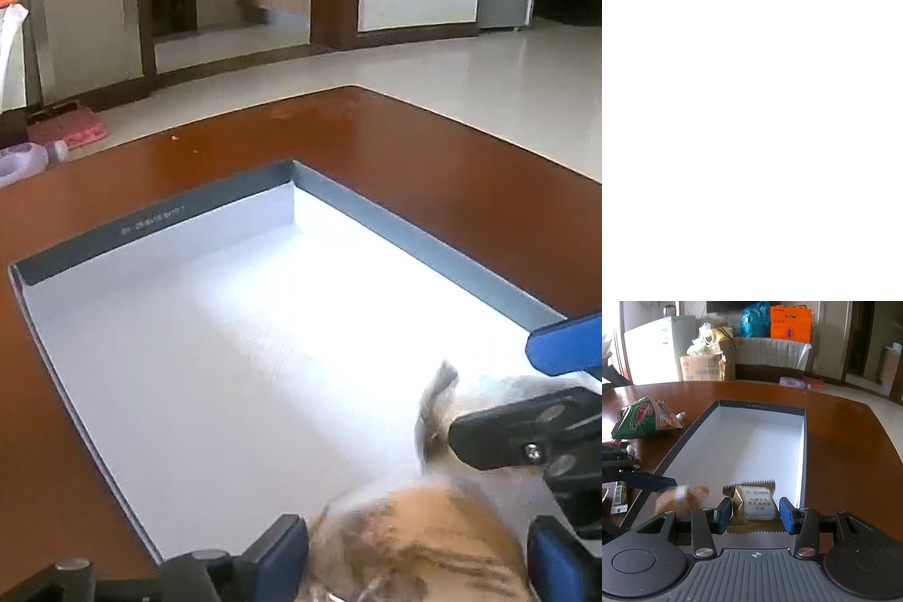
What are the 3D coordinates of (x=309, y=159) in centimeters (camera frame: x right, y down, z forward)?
(0.5, -10.9, 46.9)

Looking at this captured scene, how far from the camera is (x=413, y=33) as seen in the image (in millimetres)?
2950

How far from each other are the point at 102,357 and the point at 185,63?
8.491ft

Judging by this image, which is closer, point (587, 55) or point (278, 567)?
point (278, 567)

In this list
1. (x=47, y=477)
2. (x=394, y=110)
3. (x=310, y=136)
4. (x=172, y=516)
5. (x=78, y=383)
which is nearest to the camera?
(x=172, y=516)

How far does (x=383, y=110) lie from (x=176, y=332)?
1.183ft

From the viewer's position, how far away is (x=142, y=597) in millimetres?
89

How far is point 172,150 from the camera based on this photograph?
0.500 meters

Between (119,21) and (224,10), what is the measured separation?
170.3 cm

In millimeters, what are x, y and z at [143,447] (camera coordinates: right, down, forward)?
(-64, 56, 236)

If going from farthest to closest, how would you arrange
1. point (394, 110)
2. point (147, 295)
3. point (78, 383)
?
point (394, 110) → point (147, 295) → point (78, 383)

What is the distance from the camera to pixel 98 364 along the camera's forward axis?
27.7 centimetres

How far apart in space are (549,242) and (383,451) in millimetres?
200

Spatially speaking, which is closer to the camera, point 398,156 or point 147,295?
point 147,295

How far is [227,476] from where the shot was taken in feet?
0.727

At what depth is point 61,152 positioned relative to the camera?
1.690 meters

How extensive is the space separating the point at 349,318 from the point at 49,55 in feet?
6.976

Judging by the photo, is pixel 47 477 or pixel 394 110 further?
pixel 394 110

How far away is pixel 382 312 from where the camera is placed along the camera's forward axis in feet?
0.973

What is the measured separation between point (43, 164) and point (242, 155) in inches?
54.39

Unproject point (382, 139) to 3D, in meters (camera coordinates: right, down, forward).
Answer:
(0.065, -0.136, 0.500)

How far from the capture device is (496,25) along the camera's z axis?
3.321 m

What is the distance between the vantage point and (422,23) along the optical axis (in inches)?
116.26
